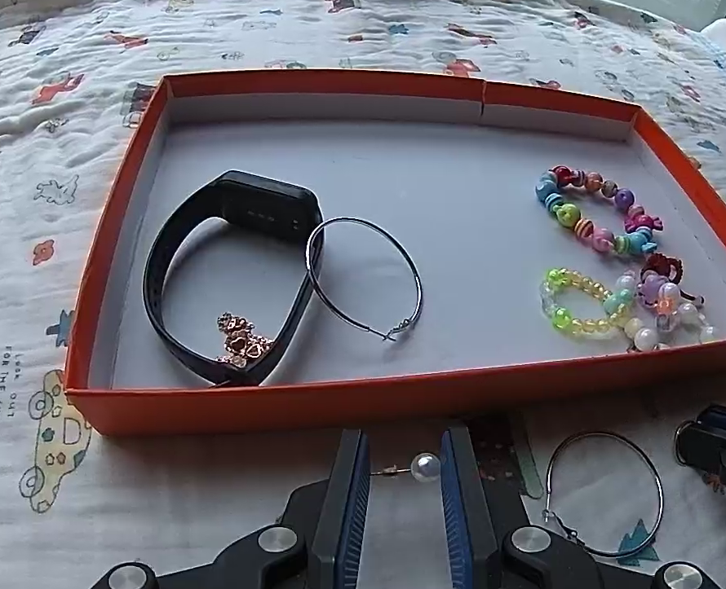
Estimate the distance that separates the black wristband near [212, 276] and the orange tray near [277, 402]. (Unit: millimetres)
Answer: Around 75mm.
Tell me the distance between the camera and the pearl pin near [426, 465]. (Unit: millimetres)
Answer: Around 142mm.
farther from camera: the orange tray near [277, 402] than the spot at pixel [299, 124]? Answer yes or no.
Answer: No.
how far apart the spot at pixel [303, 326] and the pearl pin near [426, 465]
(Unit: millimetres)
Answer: Around 68mm.
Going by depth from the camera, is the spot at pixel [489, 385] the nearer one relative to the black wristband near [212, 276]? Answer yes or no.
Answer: Yes.
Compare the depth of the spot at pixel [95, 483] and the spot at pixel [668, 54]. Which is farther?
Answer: The spot at pixel [668, 54].
